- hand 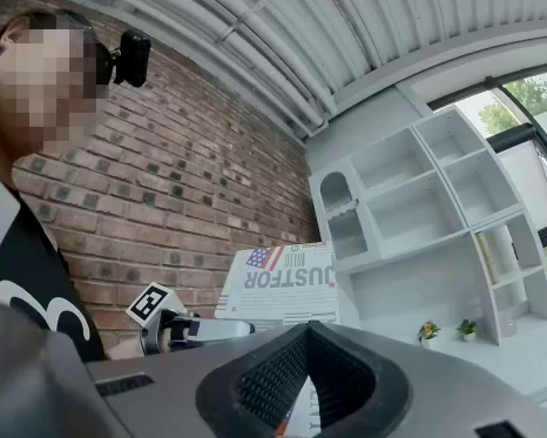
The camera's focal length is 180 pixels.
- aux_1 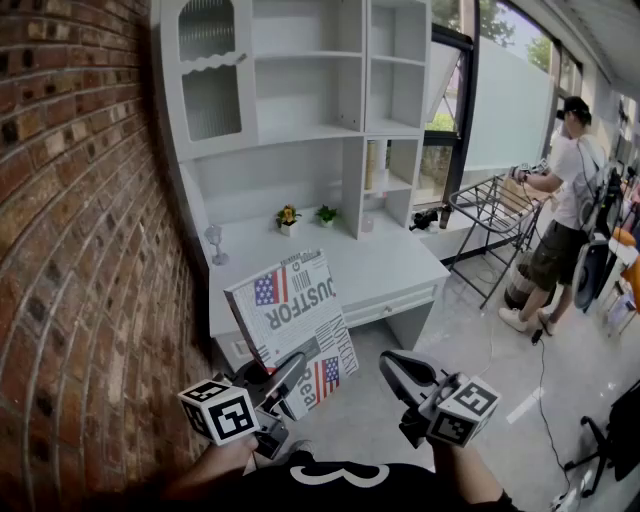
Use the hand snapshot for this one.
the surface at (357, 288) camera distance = 973 millimetres
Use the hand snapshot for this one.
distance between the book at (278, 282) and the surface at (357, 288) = 956 millimetres
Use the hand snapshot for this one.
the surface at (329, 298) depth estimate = 198 millimetres
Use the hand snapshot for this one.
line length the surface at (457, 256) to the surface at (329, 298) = 978 millimetres
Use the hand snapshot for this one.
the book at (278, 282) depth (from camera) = 241 millimetres
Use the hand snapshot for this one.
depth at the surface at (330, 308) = 187 millimetres
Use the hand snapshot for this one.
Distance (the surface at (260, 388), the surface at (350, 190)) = 959 millimetres
